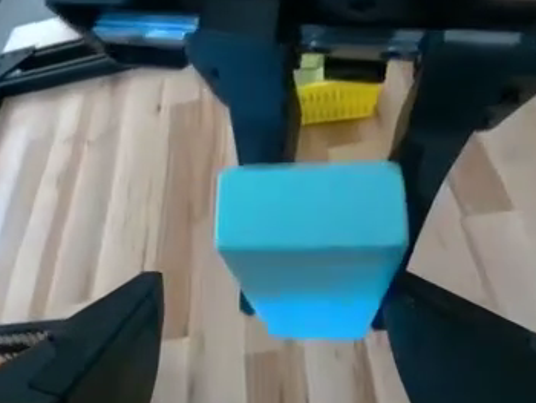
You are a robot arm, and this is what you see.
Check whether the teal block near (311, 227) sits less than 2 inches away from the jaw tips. Yes.
